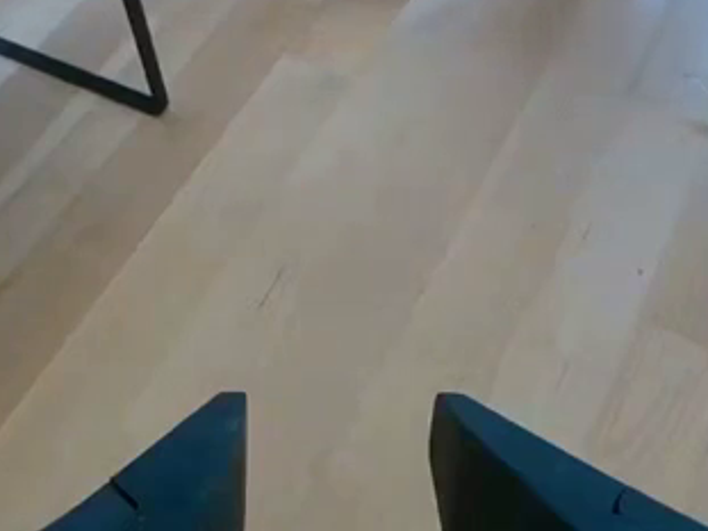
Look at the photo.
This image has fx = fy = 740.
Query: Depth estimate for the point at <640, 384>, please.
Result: I'd estimate 35 cm.
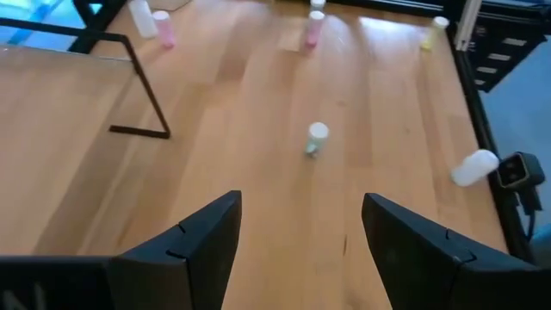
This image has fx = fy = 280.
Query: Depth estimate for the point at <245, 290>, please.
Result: I'd estimate 34 cm.
